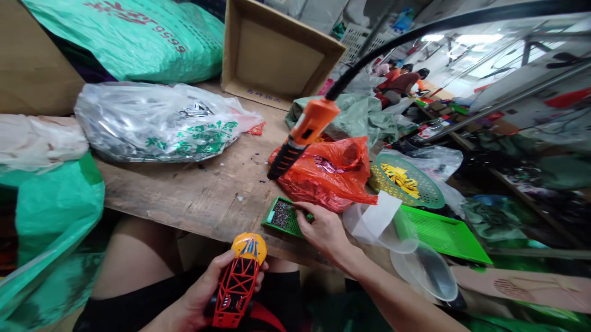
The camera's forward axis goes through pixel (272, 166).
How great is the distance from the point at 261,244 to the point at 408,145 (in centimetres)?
108.0

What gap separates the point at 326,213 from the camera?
0.272 m

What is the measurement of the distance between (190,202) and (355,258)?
0.337m

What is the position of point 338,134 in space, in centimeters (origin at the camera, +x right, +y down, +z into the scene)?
(22.8, -14.9, 50.6)

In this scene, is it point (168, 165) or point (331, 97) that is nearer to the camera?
point (331, 97)

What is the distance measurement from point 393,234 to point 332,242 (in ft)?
1.139

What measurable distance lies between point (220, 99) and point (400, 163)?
73.7cm

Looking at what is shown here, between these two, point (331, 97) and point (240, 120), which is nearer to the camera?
point (331, 97)

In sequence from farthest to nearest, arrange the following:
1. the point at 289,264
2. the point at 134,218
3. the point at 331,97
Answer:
the point at 289,264, the point at 134,218, the point at 331,97

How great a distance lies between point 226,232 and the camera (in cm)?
29.7

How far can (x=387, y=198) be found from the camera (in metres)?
0.401

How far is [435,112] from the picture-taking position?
2.070 meters

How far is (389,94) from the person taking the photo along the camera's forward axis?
100.92 inches

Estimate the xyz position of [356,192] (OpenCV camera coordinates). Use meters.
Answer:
(0.214, 0.085, 0.372)

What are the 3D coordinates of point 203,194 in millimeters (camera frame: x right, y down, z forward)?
(-159, 85, 335)

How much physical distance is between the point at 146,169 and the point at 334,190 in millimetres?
432

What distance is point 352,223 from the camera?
402mm

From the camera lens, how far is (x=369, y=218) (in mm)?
398

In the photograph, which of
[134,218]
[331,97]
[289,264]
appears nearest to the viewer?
[331,97]

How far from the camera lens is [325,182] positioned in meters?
0.339

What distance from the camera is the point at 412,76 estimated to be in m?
2.530

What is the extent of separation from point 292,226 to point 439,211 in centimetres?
75.8

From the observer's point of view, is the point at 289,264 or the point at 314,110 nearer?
the point at 314,110
